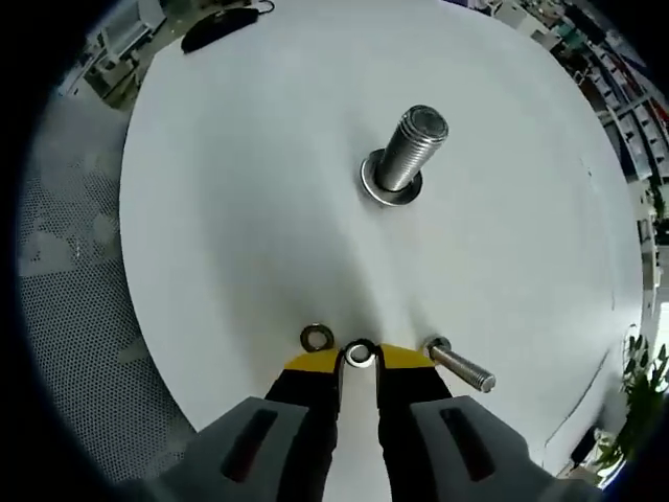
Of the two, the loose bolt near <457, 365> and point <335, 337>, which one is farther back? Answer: Depth comparison of the loose bolt near <457, 365> and point <335, 337>: the farther is point <335, 337>.
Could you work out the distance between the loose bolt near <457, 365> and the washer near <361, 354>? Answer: Taking depth into account, the loose bolt near <457, 365> and the washer near <361, 354> are 0.057 meters apart.
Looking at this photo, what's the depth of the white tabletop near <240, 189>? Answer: The distance between the camera and the white tabletop near <240, 189> comes out to 0.129 meters.
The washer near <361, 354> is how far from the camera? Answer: Measured from the camera, the washer near <361, 354> is 0.123 meters away.
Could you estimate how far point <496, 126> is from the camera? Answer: Measured from the camera, point <496, 126> is 0.158 meters away.
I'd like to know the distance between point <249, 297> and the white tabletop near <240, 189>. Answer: The real-world distance between point <249, 297> and the white tabletop near <240, 189> is approximately 0.069 meters.
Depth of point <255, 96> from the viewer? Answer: The depth of point <255, 96> is 0.137 meters.
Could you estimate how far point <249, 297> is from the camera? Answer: The z-distance from the camera to point <249, 297> is 0.123 meters.
